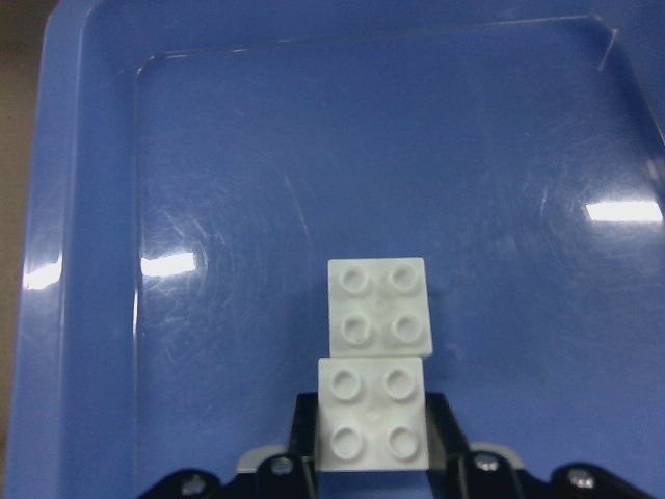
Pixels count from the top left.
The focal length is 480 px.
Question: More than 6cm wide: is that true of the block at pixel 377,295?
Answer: no

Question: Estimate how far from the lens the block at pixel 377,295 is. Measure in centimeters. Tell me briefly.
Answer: Depth: 15.6cm.

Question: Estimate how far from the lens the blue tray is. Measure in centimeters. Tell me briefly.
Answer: Close to 19.9cm.

